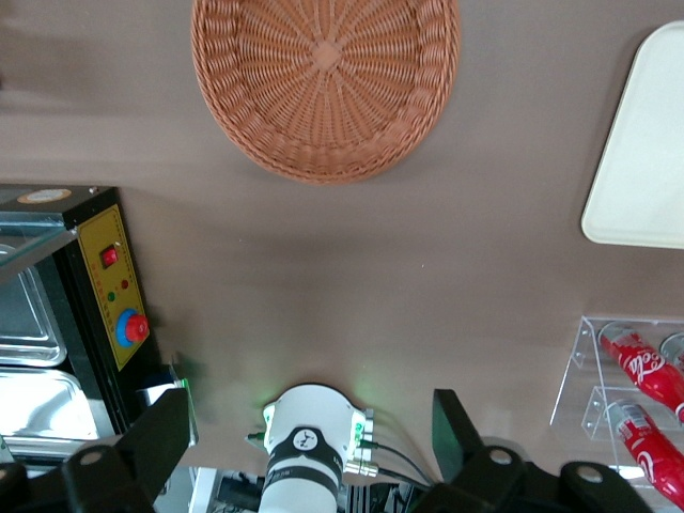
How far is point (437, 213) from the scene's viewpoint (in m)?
0.581

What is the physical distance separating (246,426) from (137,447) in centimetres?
74.9

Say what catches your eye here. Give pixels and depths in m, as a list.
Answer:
- tray [642, 160]: 0.528 m
- basket [326, 80]: 0.506 m
- yellow button panel [112, 289]: 0.579 m

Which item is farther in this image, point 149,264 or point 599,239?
point 149,264

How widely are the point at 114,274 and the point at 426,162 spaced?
46.1 cm

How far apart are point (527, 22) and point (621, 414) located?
56.3 centimetres

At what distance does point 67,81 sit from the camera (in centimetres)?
53.6

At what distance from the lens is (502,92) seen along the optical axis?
19.92 inches

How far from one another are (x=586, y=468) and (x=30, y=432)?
0.842 meters

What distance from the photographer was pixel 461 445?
113 millimetres

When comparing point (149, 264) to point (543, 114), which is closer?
point (543, 114)

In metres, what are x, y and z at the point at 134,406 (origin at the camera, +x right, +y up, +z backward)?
(-0.332, -0.228, -0.649)

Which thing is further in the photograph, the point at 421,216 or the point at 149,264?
the point at 149,264

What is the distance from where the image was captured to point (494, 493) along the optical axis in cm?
9.0

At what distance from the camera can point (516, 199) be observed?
56.4 cm

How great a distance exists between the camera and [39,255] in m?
0.441

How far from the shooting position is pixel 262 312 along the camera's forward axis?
0.676 metres

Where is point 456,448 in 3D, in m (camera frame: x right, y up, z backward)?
(0.031, -0.052, -0.115)
